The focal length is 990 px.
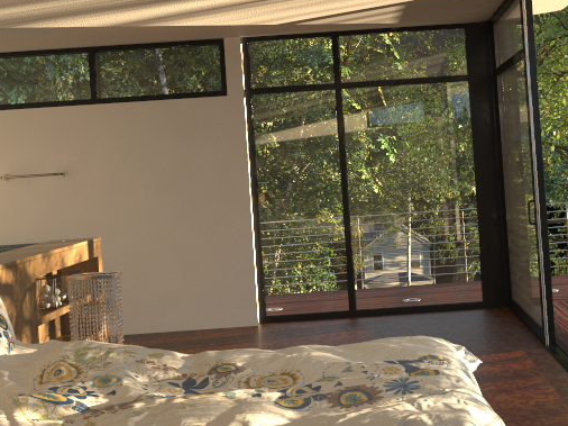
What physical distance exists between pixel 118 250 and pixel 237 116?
153 cm

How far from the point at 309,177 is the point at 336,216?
1.36ft

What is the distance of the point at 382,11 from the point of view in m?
6.64

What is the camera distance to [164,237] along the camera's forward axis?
8681 millimetres

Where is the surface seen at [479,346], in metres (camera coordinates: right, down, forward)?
(1.36, 0.93, 6.88)

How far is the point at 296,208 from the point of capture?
8.67m

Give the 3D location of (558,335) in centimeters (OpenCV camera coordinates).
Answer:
(195, 88, 700)

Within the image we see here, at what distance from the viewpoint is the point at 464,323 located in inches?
311

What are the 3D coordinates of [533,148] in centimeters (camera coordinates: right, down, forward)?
(170, -43, 661)

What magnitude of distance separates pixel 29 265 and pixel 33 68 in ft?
13.5

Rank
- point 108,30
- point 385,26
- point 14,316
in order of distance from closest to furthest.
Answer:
point 14,316 → point 108,30 → point 385,26

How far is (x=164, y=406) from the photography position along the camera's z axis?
3.13m

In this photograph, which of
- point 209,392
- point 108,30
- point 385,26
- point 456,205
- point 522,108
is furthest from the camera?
point 456,205

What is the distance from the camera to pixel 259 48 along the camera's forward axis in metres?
8.63

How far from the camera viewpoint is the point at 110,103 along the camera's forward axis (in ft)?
28.4

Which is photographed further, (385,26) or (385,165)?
(385,165)

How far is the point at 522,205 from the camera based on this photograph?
7.27m

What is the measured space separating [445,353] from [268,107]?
510cm

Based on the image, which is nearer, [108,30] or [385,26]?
[108,30]

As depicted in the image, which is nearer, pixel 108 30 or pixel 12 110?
pixel 108 30

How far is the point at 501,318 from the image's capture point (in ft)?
26.1

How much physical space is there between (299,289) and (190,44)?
2.32 m

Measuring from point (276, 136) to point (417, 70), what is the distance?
1.35 metres
